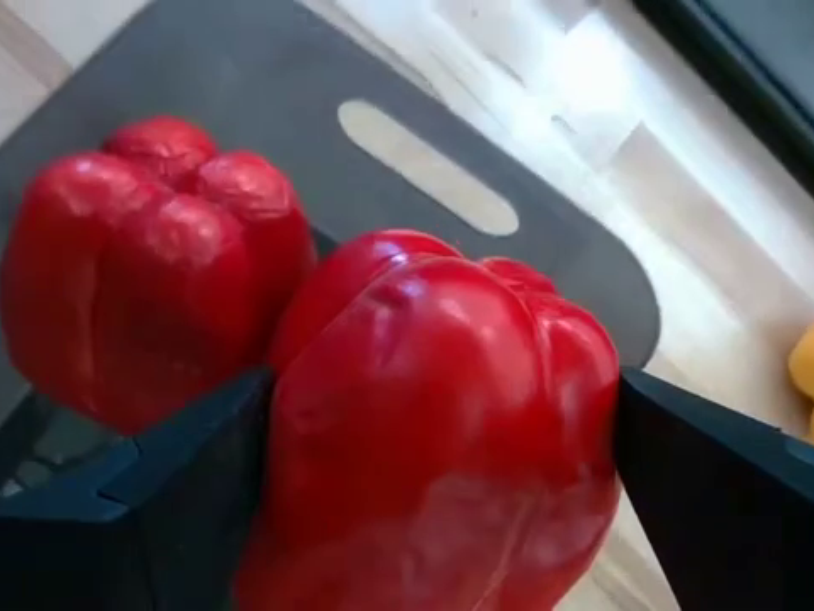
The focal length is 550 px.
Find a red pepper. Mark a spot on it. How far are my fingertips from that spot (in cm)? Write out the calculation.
Where the fingertips would meet: at (451, 398), depth: about 10.9 cm
Red pepper: at (443, 423), depth: about 8.1 cm
Ahead = object depth - fingertip depth = 8.1 - 10.9 = -2.8 cm
Right of the fingertips: about -0.4 cm
Down from the fingertips: about -0.1 cm
Total distance = sqrt(ahead^2 + right^2 + down^2) = sqrt((-2.8)^2 + (-0.4)^2 + (-0.1)^2) = 2.8 cm
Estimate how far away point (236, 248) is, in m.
0.118
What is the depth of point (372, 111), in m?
0.222
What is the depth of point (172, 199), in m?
0.119
